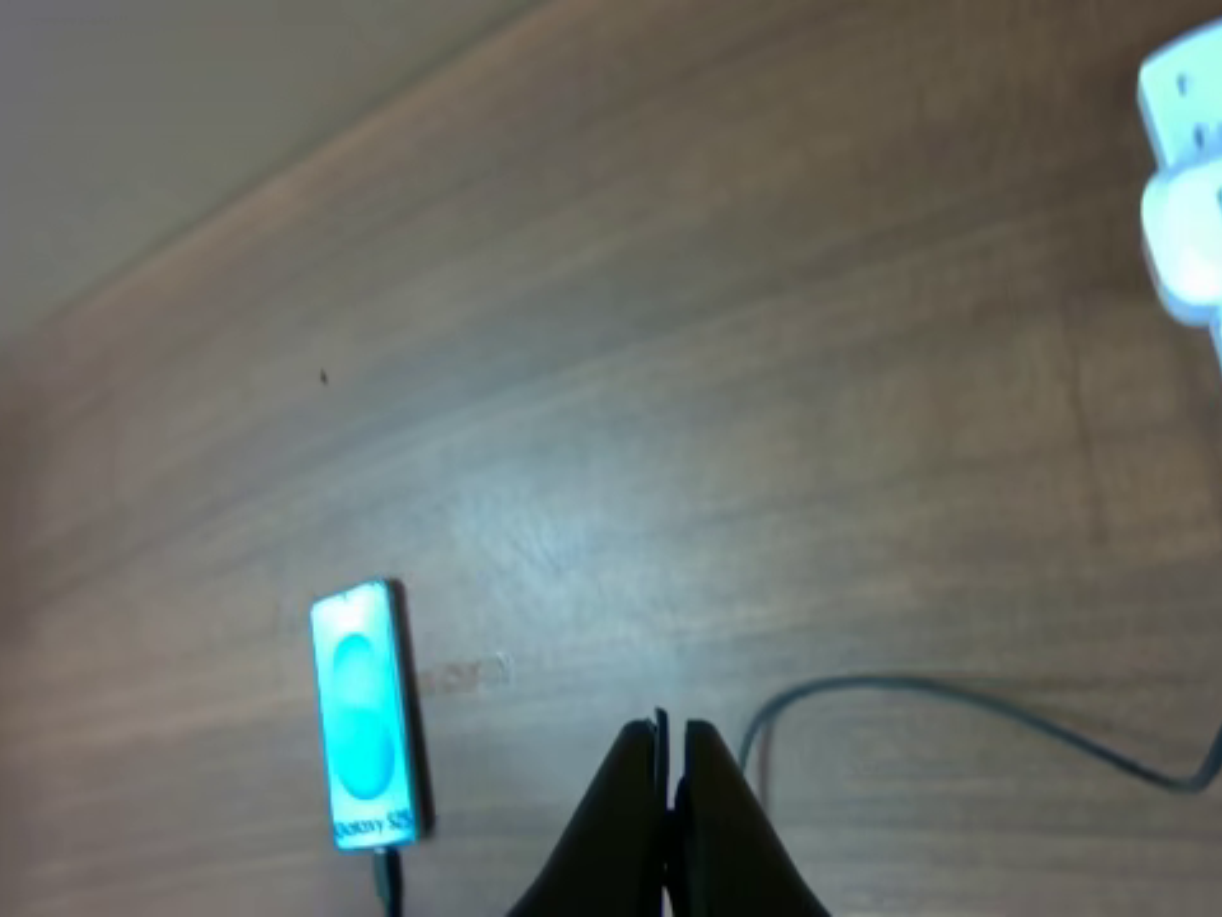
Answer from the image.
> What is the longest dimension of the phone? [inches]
5.7 inches
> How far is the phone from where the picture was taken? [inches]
19.0 inches
